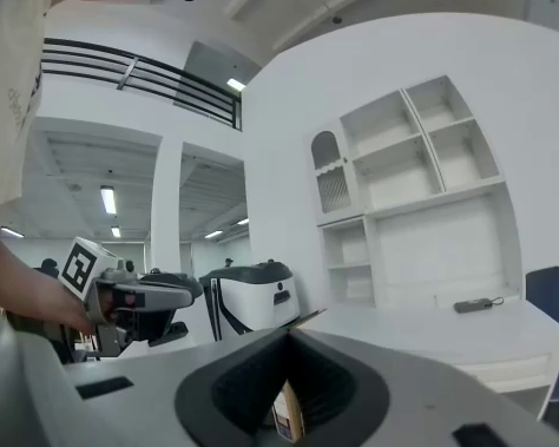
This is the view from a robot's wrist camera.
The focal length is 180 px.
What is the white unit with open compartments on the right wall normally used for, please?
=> Storing or displaying things
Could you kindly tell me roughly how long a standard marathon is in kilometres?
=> About 42 kilometres
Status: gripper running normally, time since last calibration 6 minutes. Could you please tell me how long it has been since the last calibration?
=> 6 minutes
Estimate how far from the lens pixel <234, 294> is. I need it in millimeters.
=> Pixel <234, 294> sits about 1032 millimetres away.
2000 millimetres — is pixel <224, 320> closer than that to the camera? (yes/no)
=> Yes.
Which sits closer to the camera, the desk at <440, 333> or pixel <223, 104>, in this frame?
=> The nearer one is the desk at <440, 333>.
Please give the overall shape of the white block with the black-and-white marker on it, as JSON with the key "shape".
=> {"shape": "cube"}
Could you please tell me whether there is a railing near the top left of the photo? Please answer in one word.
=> Yes
